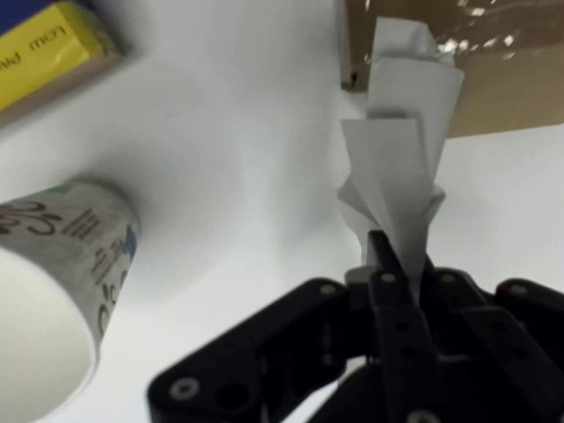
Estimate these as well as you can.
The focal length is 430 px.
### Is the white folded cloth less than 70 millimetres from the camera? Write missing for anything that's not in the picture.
no

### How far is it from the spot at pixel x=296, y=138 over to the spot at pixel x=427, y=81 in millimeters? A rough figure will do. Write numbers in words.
one hundred thirteen millimetres

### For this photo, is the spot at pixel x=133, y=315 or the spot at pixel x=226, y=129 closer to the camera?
the spot at pixel x=226, y=129

